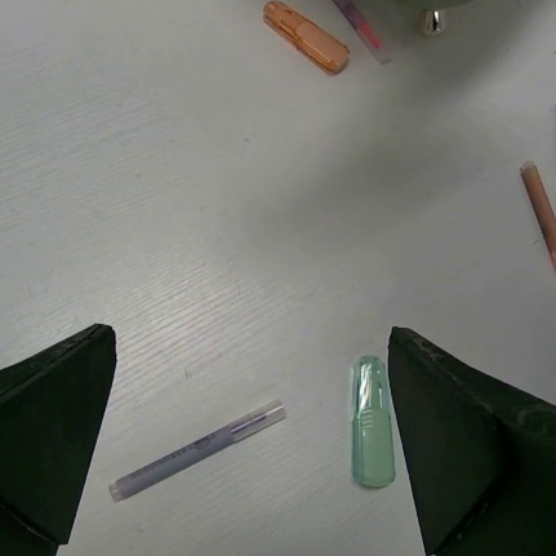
> Starting from the middle of the photo, should the arm slide right or left to avoid the green cap at (x=372, y=421)?
Left
> Would it be wrong to say the green cap at (x=372, y=421) is in the right half of the picture?
No
